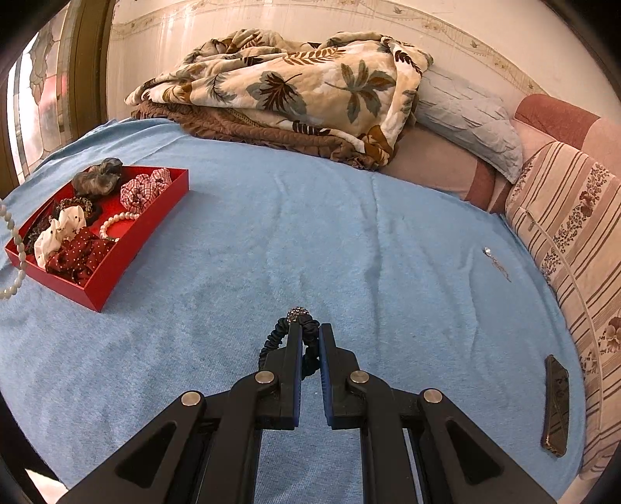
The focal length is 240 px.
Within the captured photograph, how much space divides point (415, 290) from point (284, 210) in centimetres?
20.4

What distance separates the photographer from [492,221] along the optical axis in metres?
0.50

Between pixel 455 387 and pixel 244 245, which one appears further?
pixel 244 245

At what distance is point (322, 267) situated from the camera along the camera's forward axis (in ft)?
0.86

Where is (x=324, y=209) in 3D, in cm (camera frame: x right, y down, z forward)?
(2.7, -8.7, 34.8)

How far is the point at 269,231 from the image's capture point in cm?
29.0

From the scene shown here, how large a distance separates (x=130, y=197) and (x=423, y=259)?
1.328ft

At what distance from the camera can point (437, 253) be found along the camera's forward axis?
0.33 metres

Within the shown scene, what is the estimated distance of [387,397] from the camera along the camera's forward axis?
68 millimetres

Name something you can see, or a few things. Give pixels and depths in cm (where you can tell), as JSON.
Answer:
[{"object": "small silver earring", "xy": [495, 261], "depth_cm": 35.2}, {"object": "striped cushion", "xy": [574, 233]}, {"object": "red tray", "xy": [116, 271], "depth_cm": 18.5}, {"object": "dark phone", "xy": [556, 404]}, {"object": "rhinestone ball", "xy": [298, 313], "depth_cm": 14.3}]

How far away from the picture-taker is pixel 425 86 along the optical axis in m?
0.40

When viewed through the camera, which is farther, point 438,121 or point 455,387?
point 438,121

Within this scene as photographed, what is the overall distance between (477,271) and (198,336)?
397 millimetres

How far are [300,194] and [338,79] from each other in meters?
0.30

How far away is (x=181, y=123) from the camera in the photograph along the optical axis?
19.47 inches

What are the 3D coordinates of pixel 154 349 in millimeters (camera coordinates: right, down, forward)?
(-123, 66, 157)

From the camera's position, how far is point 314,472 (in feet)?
0.39

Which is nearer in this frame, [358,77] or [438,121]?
[358,77]
